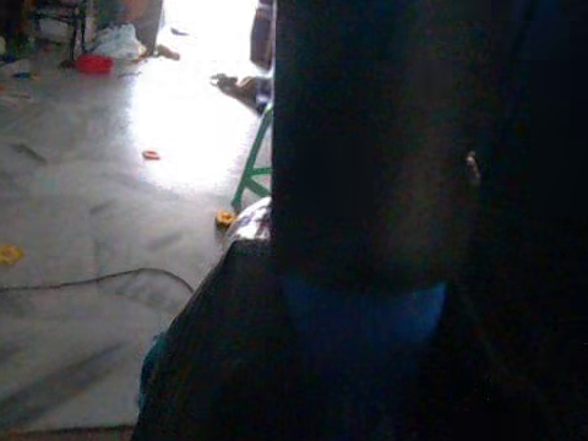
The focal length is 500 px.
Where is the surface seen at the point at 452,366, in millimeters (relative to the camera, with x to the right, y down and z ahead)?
(21, 19, 68)

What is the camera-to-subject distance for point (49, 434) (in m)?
0.958

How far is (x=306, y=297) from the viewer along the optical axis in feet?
0.209

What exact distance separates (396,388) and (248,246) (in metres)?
0.028

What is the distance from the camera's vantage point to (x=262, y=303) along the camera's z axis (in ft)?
0.215

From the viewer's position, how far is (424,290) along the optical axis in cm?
6.1

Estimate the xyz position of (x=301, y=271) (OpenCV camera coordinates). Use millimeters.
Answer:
(1, 6, 63)

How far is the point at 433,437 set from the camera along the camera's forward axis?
69 mm

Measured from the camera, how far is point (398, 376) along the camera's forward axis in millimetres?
67

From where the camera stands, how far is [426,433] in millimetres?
69

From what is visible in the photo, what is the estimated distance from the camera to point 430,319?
0.213ft

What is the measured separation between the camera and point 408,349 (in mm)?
65

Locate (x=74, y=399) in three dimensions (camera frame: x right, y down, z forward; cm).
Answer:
(-44.3, 36.0, 102.8)

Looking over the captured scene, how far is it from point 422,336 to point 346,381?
1.2 centimetres
